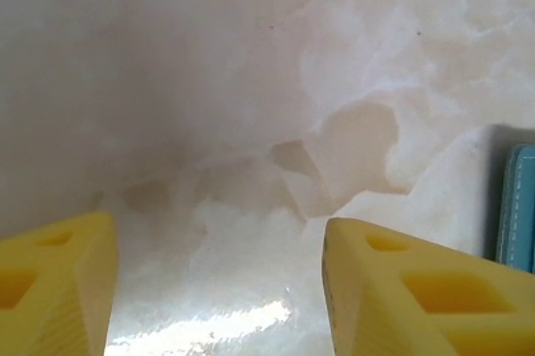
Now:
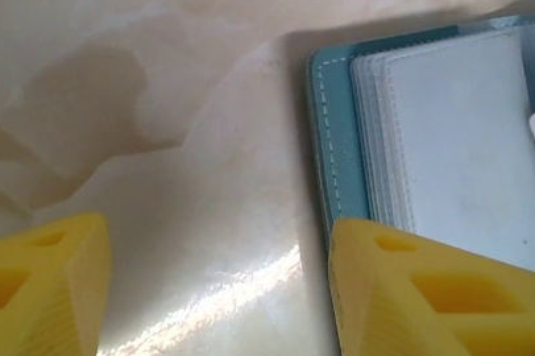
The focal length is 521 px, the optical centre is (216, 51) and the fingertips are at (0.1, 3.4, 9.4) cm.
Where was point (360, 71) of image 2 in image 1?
out of view
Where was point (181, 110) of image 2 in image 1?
[413, 166]
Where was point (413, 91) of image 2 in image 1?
out of view
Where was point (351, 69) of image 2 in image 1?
out of view
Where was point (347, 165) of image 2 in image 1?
[523, 245]
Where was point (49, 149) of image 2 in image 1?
[328, 172]
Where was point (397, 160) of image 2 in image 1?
out of view
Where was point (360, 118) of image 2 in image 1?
out of view
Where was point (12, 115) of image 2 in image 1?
[312, 138]
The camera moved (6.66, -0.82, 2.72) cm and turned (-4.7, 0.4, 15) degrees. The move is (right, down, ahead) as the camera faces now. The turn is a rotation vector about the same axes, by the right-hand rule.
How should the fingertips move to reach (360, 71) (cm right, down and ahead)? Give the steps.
Same point in image 1: out of view, so can't triangulate
Depth ~ 12.6 cm
Right of the camera = (x - centre x) * depth / focal length = (360 - 216) * 12.6 / 521 = 3.5 cm
Down from the camera = (y - centre y) * depth / focal length = (71 - 51) * 12.6 / 521 = 0.5 cm
From the fingertips = (right, down, depth) - fingertips = (3.5, 0.5, 12.6) - (0.1, 3.4, 9.4) = (3.4, -2.9, 3.2) cm
If I closed now, would that point be between the fingertips? no
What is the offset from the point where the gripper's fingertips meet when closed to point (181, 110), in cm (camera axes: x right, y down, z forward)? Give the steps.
Same point in image 1: (413, 166)
Lens distortion: small
Corrected for the turn = (413, 166) rotated by (4.7, -0.4, -15) degrees = (424, 69)
Parallax in x = 424 - 181 = 243 px
Pixels from centre = 424 - 216 = 208 px
Depth = (focal length * move right - pixels from centre * move ahead) / parallax = (521 * 6.66 - 208 * 2.72) / 243 = (3469.86 - 565.76) / 243 = 2904.1 / 243 = 12.0 cm
Right of the camera = (x - centre x) * depth / focal length = (181 - 216) * 12.0 / 521 = -0.8 cm
Down from the camera = (y - centre y) * depth / focal length = (110 - 51) * 12.0 / 521 = 1.4 cm
From the fingertips = (right, down, depth) - fingertips = (-0.8, 1.4, 12.0) - (0.1, 3.4, 9.4) = (-0.9, -2.0, 2.6) cm
If I closed now, would that point be between the fingertips? no
